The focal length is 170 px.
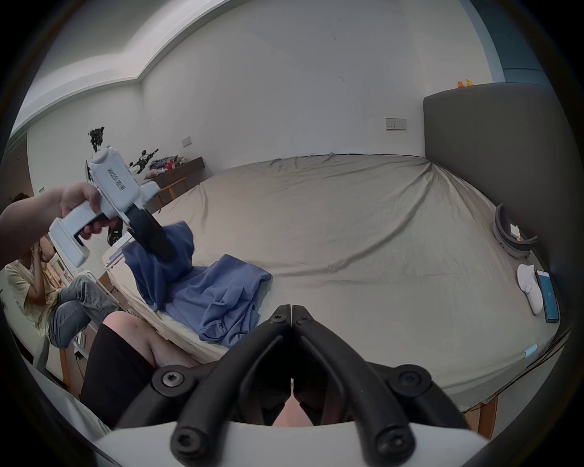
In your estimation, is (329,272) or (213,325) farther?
(329,272)

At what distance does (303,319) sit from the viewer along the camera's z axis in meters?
0.085

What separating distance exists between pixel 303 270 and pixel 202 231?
434 mm

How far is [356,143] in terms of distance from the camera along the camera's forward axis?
122.9cm

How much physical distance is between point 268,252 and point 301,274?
11.4 centimetres

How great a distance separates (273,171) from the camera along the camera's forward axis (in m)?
1.112

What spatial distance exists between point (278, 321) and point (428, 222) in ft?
1.619

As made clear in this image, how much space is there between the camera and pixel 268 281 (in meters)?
0.334

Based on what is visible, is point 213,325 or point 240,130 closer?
point 213,325

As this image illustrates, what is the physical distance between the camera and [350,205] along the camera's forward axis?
534 millimetres

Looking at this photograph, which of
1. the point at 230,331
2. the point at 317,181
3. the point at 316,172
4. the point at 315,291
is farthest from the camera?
the point at 316,172

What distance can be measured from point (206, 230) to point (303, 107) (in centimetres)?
125.6

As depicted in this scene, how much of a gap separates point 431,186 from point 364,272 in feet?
1.937

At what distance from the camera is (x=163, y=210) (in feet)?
3.349

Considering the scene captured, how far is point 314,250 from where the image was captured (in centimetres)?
38.8

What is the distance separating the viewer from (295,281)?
32.2 cm

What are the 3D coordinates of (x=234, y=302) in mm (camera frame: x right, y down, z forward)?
(-89, 107, 246)

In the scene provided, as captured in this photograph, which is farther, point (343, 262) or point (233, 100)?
point (233, 100)

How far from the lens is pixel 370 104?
999mm

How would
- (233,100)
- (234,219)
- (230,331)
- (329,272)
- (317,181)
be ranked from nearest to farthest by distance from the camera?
(230,331) < (329,272) < (234,219) < (317,181) < (233,100)

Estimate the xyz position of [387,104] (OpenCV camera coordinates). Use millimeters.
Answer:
(738, -996, 949)

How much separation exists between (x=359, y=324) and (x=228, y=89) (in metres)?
1.929

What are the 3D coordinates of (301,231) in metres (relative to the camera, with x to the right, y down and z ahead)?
(0.026, -0.006, 0.464)
